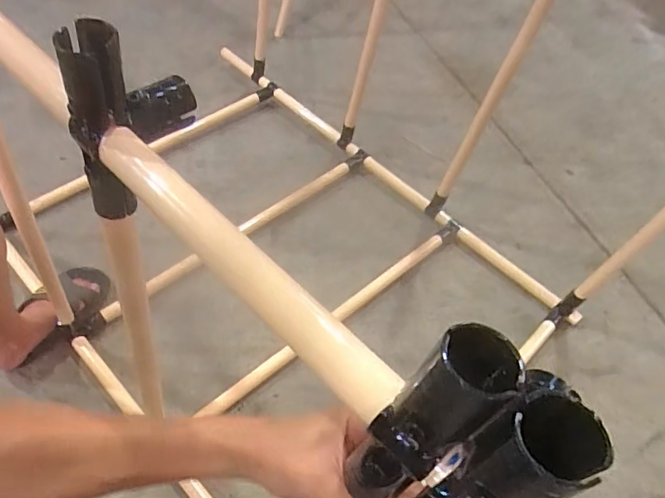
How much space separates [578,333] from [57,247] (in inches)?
45.64

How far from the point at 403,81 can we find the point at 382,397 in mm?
1610

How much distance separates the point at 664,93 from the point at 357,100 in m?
1.19

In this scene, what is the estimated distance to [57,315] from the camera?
0.85 m

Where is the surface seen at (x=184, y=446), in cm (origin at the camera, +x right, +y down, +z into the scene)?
(-9.7, 12.9, 31.0)

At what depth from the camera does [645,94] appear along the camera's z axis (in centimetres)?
188.0

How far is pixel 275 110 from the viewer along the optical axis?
141.4 cm

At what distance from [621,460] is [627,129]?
1094 millimetres

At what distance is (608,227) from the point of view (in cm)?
141.9

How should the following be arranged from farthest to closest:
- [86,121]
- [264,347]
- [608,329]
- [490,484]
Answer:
1. [608,329]
2. [264,347]
3. [86,121]
4. [490,484]

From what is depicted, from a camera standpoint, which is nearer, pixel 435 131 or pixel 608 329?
pixel 608 329

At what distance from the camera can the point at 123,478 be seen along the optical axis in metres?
0.30

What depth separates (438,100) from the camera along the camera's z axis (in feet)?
5.65

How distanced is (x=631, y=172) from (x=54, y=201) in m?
1.54

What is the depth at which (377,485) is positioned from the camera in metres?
0.25

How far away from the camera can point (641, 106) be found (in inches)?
72.38

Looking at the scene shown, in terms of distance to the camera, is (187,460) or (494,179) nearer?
(187,460)

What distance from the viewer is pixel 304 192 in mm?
1284

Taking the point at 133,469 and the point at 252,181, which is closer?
the point at 133,469

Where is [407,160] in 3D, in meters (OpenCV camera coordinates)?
(0.197, -0.242, 1.529)

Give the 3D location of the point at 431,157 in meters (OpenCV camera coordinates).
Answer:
(0.262, -0.250, 1.523)

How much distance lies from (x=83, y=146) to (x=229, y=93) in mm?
1242

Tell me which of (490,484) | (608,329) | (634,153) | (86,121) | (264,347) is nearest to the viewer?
(490,484)
